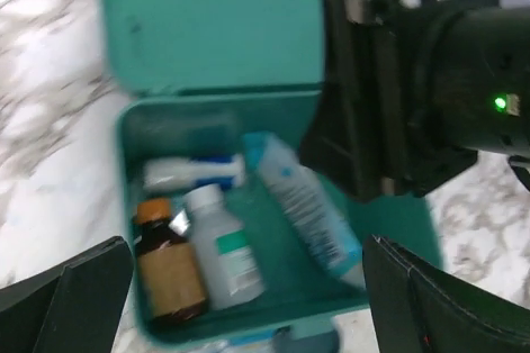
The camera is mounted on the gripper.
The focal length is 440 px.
Prompt: Would a 0.06 m slot accommodate the white bottle at (224, 252) widthwise?
A) No
B) Yes
Response: B

Prompt: Tell me the actual length of the white bottle at (224, 252).
A) 0.397 m
B) 0.797 m
C) 0.098 m
D) 0.198 m
Response: C

Prompt: Need depth of the brown bottle at (164, 252) from the camera.
A) 0.340 m
B) 0.490 m
C) 0.236 m
D) 0.164 m
Response: A

Prompt: How far does the orange cap lie from the point of view of this shot?
A) 0.353 m
B) 0.768 m
Response: A

